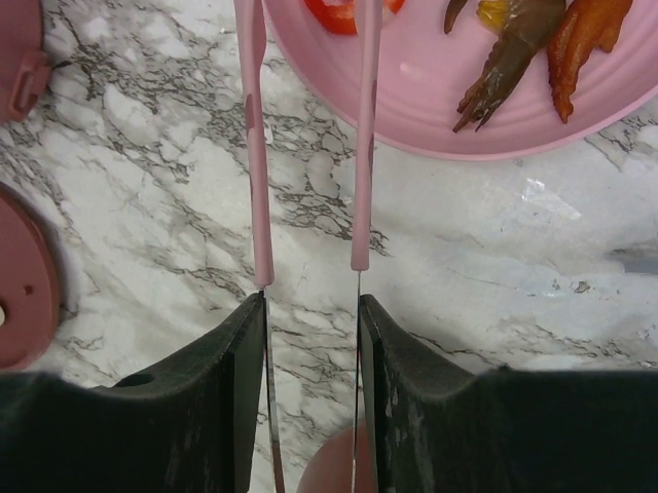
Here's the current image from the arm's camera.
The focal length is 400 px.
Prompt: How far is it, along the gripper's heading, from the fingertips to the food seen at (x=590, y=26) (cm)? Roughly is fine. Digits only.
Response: 9

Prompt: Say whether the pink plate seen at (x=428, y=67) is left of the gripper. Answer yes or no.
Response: No

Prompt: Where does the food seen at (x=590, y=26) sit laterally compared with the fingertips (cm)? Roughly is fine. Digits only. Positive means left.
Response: -11

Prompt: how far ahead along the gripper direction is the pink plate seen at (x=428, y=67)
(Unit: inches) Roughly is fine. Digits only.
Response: 4

